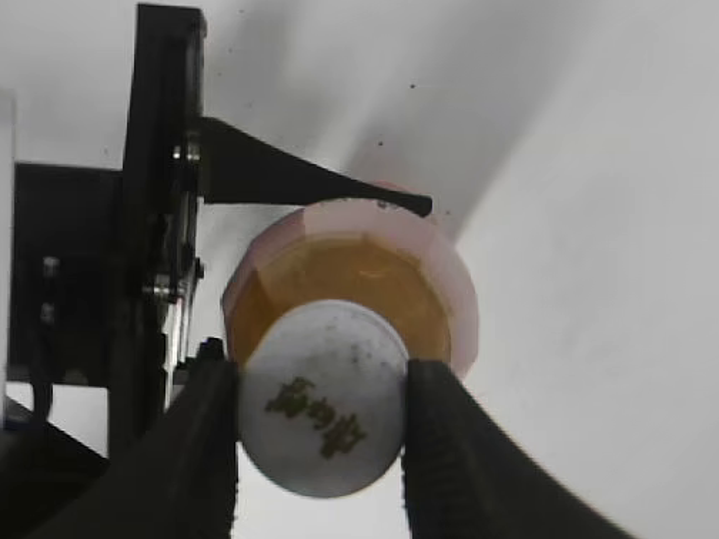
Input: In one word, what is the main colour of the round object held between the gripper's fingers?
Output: White
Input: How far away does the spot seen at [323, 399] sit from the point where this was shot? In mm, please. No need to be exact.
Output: roughly 105 millimeters
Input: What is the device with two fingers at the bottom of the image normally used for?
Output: Gripping and holding objects
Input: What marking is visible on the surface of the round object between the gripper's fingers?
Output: The object bears a row of dark, character-like marks.
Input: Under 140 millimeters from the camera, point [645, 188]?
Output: no
